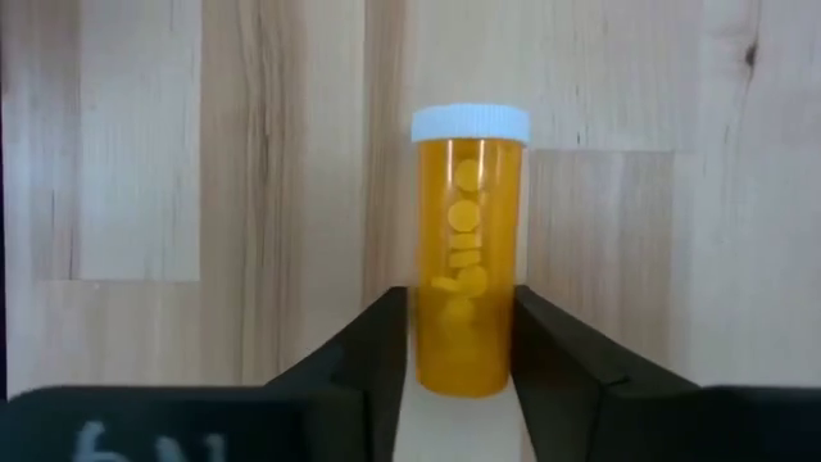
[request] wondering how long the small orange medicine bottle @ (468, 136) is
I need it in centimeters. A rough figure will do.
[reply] 6 cm, roughly.
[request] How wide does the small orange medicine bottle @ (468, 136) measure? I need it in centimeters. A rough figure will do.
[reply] 2 cm
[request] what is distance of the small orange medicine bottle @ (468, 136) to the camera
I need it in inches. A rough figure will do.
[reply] Roughly 3 in from the viewpoint.
